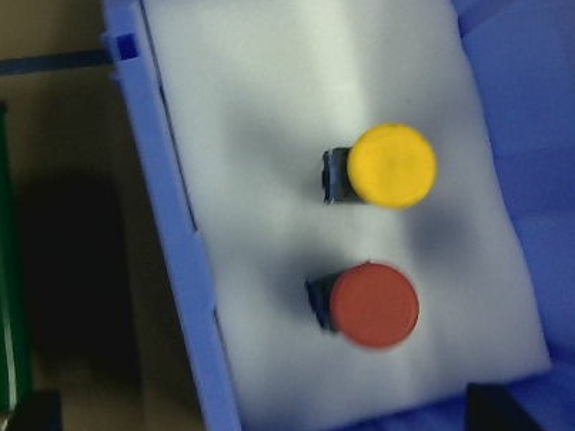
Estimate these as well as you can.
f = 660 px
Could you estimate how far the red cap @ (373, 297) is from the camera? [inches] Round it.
About 13 in from the camera.
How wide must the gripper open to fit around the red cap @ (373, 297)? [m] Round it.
Around 0.04 m across.
